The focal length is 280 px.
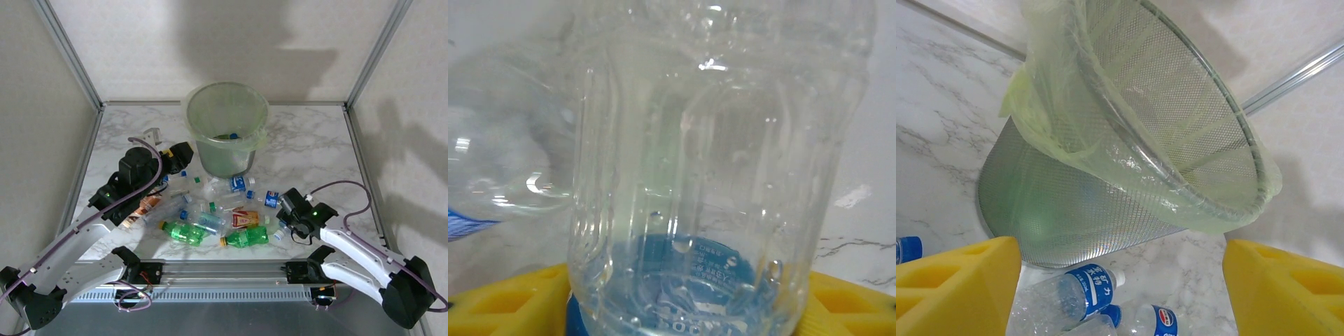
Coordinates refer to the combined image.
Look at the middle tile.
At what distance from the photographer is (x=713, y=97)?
0.120 metres

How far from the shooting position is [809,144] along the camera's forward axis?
0.116m

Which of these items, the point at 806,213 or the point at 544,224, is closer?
the point at 806,213

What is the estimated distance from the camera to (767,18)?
118 mm

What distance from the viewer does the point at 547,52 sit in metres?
0.139

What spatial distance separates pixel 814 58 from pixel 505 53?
0.152 m

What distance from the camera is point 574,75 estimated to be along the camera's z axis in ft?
0.451

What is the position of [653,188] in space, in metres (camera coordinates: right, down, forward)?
(-0.009, 0.009, 0.128)

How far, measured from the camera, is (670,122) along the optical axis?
124mm

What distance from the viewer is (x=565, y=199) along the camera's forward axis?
14.6cm

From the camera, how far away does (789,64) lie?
11.5 cm

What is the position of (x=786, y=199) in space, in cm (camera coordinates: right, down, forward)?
(5.0, 1.2, 11.9)

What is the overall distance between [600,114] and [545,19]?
0.056 metres

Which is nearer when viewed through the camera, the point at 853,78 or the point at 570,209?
the point at 853,78

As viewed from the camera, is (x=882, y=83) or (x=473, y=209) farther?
(x=473, y=209)

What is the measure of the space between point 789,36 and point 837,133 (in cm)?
4.6

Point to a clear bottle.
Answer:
[721, 176]

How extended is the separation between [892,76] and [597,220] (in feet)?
0.465
